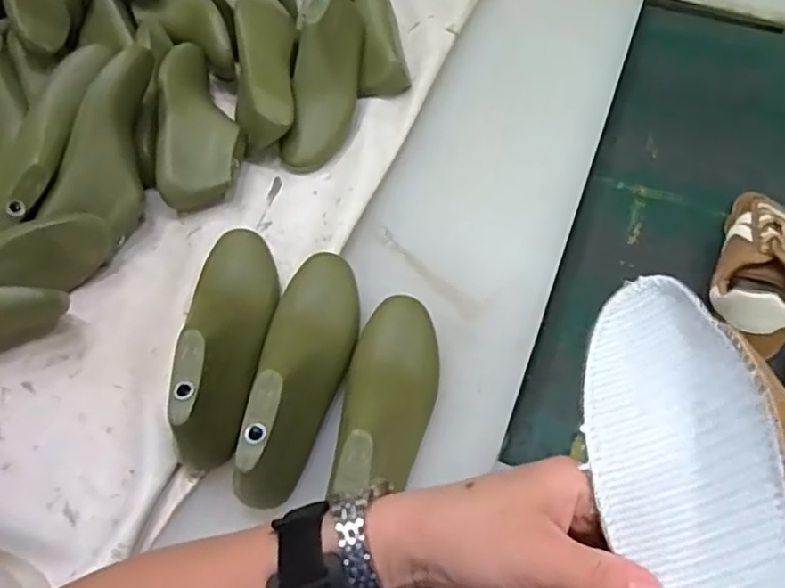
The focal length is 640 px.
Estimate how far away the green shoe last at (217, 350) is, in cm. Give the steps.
Edge pixels: (254, 231), (183, 466)
Physical span ≈ 22.8 cm
Apparent span = √((254 - 183)² + (466 - 231)²) = 245 px
Distance = focal length × physical span / apparent span = 640 × 22.8 / 245 = 59.6 cm
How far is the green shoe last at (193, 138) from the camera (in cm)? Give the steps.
Edge pixels: (189, 43), (188, 212)
Physical span ≈ 20.5 cm
Apparent span = √((189 - 188)² + (212 - 43)²) = 169 px
Distance = focal length × physical span / apparent span = 640 × 20.5 / 169 = 77.6 cm
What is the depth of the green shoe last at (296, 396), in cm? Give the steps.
Edge pixels: (339, 256), (249, 507)
Physical span ≈ 24.1 cm
Apparent span = √((339 - 249)² + (507 - 256)²) = 267 px
Distance = focal length × physical span / apparent span = 640 × 24.1 / 267 = 57.8 cm
